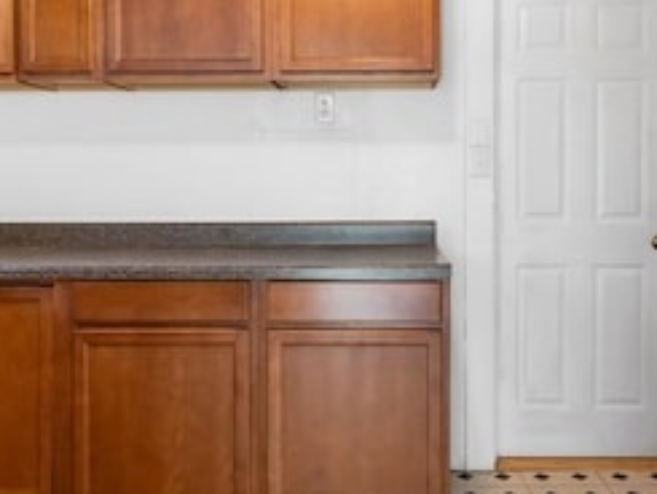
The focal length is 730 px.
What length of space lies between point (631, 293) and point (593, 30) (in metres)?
1.08

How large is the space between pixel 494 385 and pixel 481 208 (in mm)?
720

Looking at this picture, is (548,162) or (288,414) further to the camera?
(548,162)

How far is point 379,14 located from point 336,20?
0.15 meters

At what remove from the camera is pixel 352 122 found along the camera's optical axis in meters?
2.88

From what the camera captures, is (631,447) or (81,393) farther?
(631,447)

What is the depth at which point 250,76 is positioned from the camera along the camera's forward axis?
259cm

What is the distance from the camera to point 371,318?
2.36 meters

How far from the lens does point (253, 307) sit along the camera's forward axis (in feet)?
7.83

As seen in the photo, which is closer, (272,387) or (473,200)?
(272,387)

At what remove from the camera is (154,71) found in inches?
102

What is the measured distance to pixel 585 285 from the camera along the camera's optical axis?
295 centimetres

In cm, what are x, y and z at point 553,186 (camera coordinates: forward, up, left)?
(292, 26, -93)

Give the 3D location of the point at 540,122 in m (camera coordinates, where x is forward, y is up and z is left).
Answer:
(2.90, 0.52, -0.88)

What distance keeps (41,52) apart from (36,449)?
53.1 inches

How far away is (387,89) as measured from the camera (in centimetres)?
284

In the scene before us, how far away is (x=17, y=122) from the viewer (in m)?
2.99

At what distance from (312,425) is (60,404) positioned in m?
0.81

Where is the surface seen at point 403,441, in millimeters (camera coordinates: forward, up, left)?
(2400, -614, -253)

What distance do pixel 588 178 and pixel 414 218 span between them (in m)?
0.74

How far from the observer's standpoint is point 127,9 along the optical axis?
8.48ft
